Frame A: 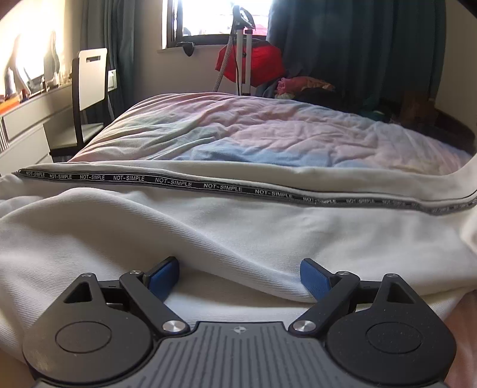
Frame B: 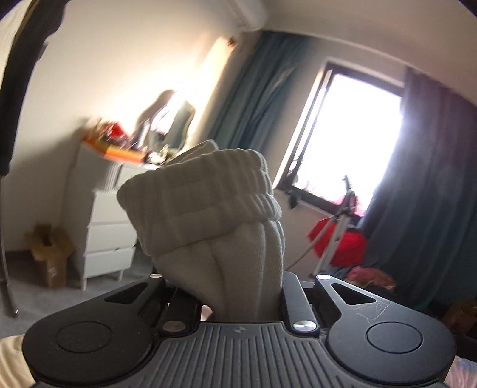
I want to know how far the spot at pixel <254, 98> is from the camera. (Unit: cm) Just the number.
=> 184
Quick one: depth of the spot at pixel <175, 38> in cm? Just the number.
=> 116
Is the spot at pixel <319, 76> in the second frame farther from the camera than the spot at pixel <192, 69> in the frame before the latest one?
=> Yes
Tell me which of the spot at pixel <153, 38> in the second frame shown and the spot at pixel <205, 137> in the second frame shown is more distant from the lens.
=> spot at pixel <205, 137> in the second frame shown
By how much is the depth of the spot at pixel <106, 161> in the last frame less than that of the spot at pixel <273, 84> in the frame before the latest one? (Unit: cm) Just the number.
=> 44
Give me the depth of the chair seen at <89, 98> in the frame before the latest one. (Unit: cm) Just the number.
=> 95
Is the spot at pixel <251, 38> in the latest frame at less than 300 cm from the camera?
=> Yes
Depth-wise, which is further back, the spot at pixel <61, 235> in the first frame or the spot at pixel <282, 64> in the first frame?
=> spot at pixel <282, 64> in the first frame
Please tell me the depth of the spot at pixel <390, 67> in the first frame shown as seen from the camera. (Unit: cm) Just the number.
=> 120
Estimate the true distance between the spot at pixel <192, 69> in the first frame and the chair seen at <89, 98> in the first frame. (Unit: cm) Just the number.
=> 82
